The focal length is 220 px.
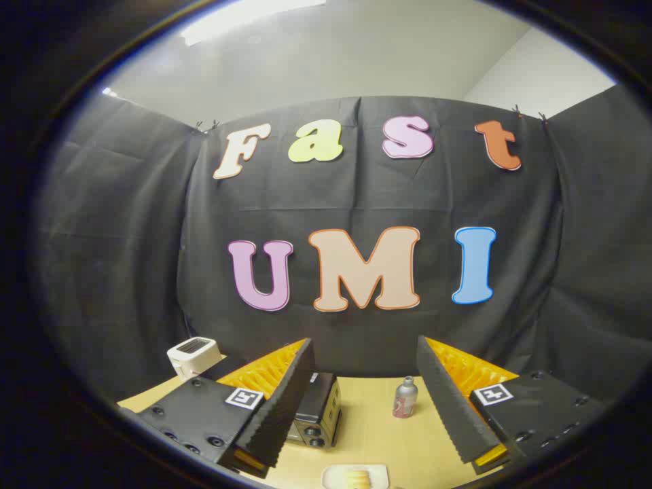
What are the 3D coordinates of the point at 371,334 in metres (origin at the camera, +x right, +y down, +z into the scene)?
(0.146, 0.355, 0.695)

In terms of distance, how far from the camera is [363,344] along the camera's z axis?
703 millimetres

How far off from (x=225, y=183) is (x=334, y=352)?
3.044 ft

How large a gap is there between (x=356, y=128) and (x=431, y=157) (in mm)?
318

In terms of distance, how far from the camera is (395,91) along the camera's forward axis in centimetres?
79.1

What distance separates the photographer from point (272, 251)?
80.4cm

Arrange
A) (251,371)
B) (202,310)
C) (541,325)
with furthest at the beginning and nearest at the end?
(202,310) > (541,325) > (251,371)

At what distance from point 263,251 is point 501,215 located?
2.882 feet

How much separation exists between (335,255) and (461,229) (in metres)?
0.43

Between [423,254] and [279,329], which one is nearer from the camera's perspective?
[423,254]

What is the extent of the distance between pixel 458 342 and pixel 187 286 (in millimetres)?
1211

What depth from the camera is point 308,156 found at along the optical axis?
803 millimetres

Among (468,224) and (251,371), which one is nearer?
(251,371)

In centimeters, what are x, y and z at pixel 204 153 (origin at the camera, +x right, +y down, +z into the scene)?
(-69.1, -55.6, 97.9)

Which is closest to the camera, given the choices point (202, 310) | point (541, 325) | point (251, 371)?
point (251, 371)

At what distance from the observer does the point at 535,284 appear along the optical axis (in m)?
0.54

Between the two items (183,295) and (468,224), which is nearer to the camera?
(468,224)

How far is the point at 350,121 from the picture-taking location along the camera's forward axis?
0.77 m

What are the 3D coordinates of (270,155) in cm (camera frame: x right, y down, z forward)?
(-25.0, -42.4, 85.6)

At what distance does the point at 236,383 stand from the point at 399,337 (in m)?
0.72

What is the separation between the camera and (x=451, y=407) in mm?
57

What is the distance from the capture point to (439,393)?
0.08 meters

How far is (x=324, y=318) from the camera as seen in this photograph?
739 mm
